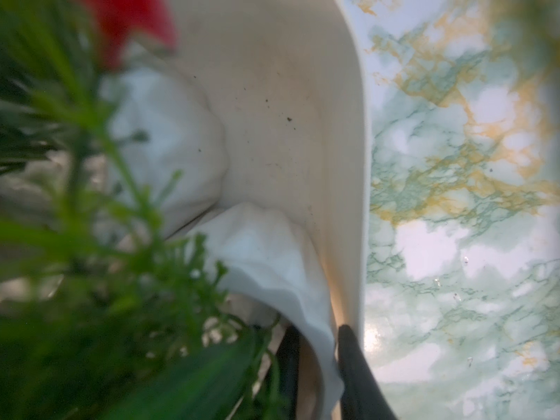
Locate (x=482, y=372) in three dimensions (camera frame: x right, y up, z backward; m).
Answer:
(0.160, -0.121, -0.168)

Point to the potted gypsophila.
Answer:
[264,261]

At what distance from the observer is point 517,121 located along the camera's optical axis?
141 millimetres

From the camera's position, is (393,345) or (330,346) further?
(393,345)

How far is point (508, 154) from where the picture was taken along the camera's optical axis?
0.144 meters

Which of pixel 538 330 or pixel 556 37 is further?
pixel 538 330

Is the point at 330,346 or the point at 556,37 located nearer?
the point at 330,346

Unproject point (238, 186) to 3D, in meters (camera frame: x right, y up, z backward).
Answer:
(-0.025, 0.014, -0.151)

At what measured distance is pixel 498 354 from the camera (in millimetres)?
166

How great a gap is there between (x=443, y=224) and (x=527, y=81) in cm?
10.7

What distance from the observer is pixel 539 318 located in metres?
0.160

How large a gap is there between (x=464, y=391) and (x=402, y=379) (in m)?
0.055

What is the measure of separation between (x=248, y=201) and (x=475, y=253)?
0.542 ft

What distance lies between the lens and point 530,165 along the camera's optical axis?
0.474 ft

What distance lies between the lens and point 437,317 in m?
0.162

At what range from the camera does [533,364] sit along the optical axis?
0.545 ft

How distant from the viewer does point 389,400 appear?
0.173 m

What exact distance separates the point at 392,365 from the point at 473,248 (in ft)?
0.330
